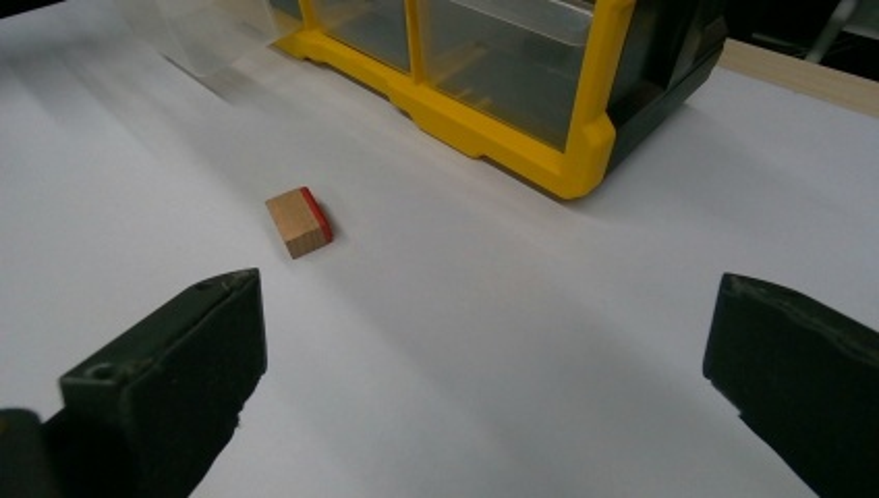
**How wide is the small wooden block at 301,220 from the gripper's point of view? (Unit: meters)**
I'd estimate 0.023 m.

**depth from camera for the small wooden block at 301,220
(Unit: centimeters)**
About 23.6 cm from the camera.

